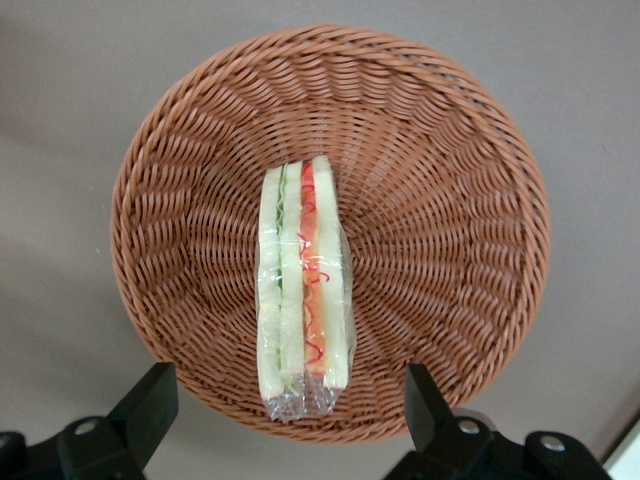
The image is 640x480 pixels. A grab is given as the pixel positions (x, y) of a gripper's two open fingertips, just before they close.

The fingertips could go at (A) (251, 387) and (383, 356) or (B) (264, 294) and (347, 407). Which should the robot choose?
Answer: A

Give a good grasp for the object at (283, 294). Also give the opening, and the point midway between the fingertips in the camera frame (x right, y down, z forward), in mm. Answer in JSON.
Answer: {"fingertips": [[253, 356], [366, 333]], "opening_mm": 68, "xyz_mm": [-8, 58, 224]}

